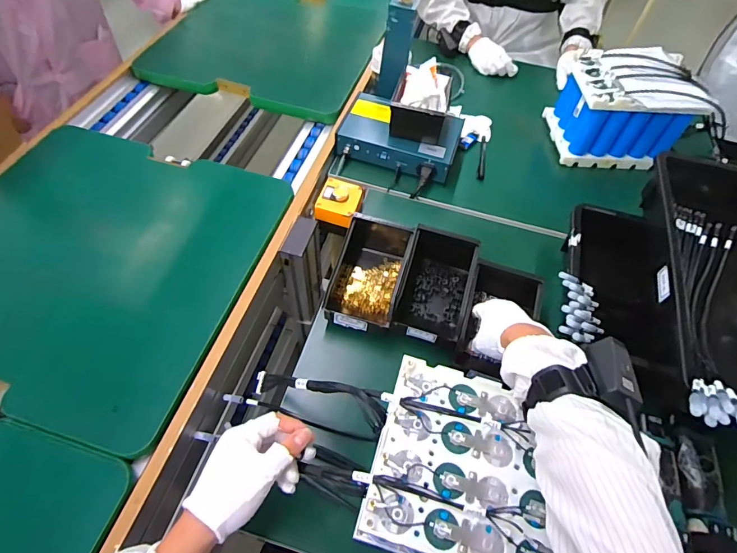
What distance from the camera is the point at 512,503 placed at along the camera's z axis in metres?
0.406

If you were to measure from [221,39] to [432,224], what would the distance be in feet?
2.454

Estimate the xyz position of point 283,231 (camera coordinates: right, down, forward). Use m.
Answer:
(-0.141, -0.074, 0.707)

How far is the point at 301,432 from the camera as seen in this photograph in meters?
0.430

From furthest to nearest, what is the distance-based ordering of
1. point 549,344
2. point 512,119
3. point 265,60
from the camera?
point 265,60 > point 512,119 > point 549,344

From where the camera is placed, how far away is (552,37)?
118.1cm

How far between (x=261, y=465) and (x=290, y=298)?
43.8 centimetres

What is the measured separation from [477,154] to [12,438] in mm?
898

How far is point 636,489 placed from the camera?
0.960 ft

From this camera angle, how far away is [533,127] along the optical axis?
99.2 cm

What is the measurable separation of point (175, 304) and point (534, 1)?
1208mm

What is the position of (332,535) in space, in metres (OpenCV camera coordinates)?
(-0.042, 0.302, 0.498)

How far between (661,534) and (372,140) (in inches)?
28.22

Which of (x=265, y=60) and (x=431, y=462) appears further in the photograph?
(x=265, y=60)

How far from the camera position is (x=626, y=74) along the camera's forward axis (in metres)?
0.818

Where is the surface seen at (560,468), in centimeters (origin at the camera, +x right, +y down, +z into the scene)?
(15.0, 15.0, 33.4)

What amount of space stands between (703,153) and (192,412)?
1.159 m

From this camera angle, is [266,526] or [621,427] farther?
[266,526]

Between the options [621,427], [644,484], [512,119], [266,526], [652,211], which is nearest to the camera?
[644,484]

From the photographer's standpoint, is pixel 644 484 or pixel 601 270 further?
pixel 601 270

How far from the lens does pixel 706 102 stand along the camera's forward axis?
773 mm

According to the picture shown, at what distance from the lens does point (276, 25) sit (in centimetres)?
117.1

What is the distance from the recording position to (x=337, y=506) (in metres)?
0.515
